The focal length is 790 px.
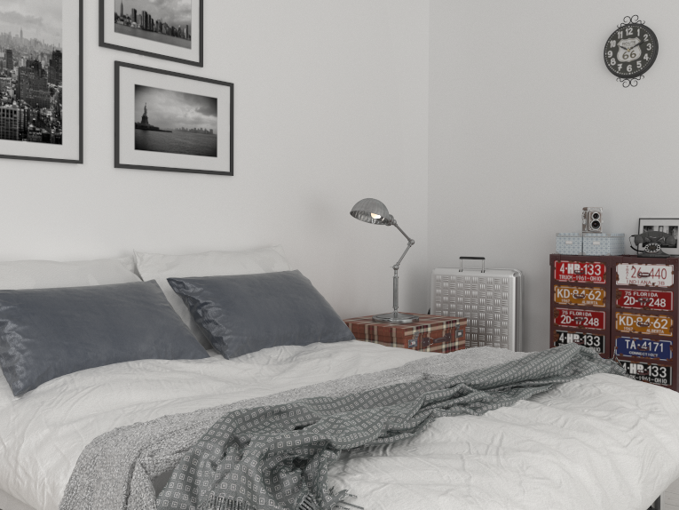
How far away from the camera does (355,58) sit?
4.94 m

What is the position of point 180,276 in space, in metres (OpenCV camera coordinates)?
(-0.72, 0.10, 3.58)

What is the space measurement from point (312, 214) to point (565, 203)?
162cm

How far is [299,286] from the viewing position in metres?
3.79

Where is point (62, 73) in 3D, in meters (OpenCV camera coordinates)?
(-1.19, -0.78, 3.40)

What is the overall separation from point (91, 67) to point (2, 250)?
90 centimetres

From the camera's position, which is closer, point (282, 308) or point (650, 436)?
point (650, 436)

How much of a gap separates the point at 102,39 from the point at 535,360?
2331 mm

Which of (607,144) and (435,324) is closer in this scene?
(435,324)

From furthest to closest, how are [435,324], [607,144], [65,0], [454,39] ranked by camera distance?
[454,39] → [607,144] → [435,324] → [65,0]

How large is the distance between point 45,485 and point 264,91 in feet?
8.73

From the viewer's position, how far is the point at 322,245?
4749 millimetres

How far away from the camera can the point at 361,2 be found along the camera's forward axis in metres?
4.97

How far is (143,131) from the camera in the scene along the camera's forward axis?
12.2 ft

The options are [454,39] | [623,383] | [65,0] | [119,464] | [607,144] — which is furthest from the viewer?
[454,39]

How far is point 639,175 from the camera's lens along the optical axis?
4.64 meters

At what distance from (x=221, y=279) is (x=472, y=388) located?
1.40 m

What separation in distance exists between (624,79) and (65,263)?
337 centimetres

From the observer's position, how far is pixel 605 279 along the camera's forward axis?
4.51 meters

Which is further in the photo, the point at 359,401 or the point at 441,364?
the point at 441,364

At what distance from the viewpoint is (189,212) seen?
3.96 meters

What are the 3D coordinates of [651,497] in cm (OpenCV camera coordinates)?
(90, 70, 227)

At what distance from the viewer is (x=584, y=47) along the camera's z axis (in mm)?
4834
